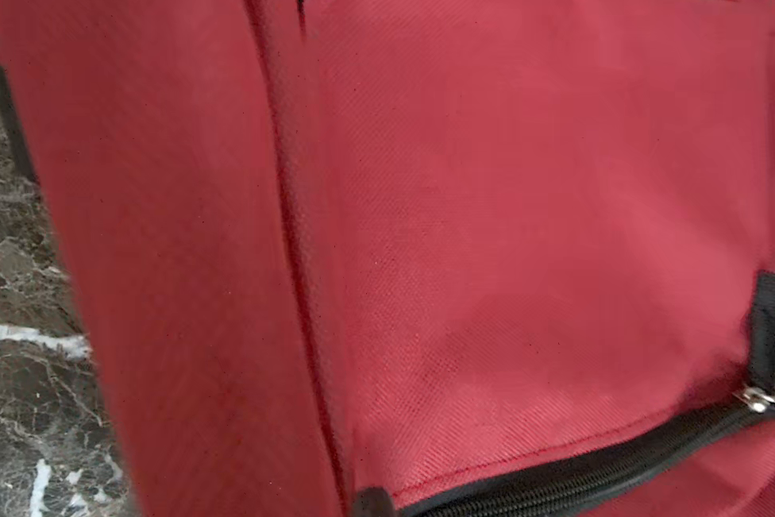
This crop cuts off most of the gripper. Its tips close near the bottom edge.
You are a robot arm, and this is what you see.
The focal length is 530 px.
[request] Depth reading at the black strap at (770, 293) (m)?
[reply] 0.208 meters
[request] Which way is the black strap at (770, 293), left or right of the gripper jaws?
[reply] Right
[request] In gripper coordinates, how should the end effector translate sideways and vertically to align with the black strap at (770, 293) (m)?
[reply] Right: 0.168 meters / down: 0.033 meters
